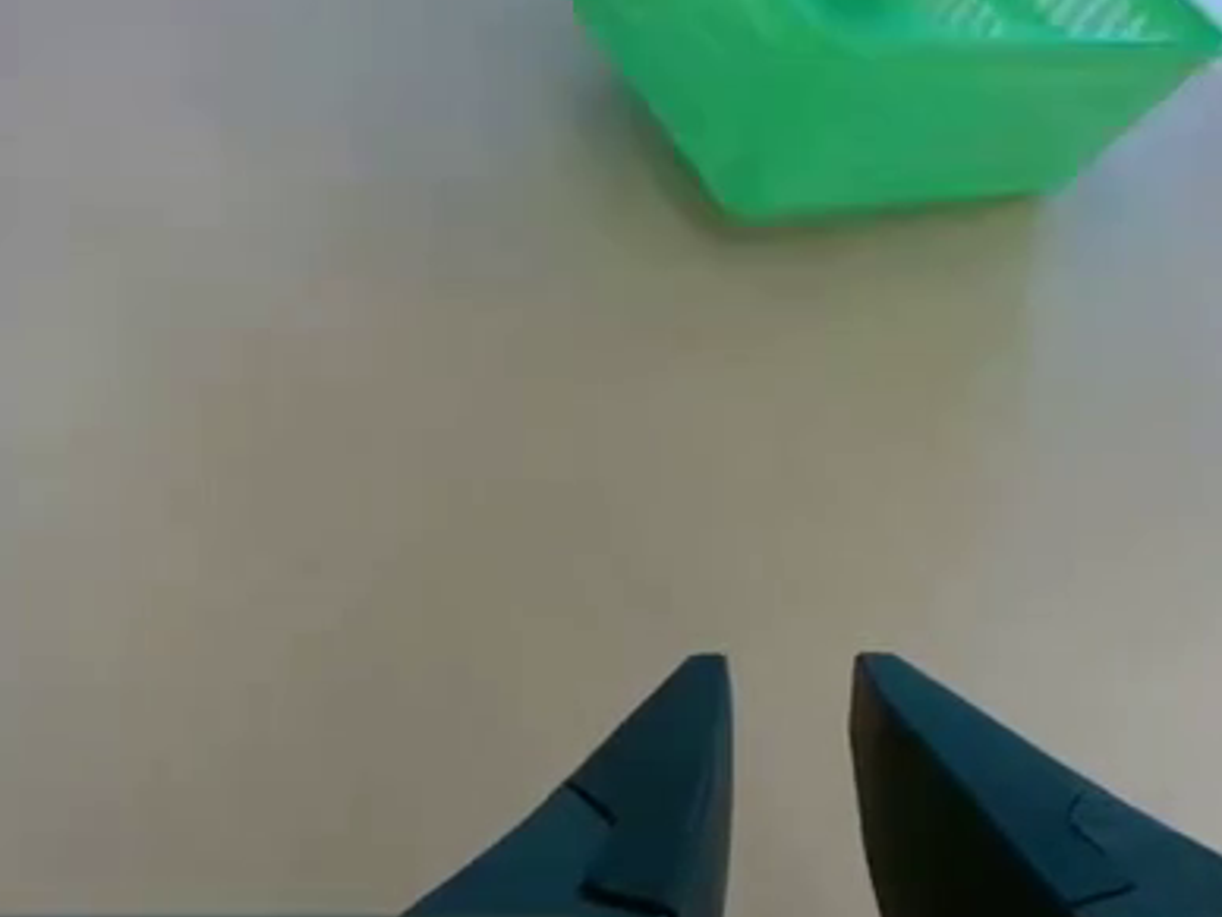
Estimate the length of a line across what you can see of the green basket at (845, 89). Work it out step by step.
Physical size ≈ 13.8 cm
Edges: (640, 97), (1166, 97)
Apparent size = 1166 - 640 = 526 px
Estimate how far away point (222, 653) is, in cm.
16.3
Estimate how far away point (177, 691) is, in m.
0.16
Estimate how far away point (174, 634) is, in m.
0.16
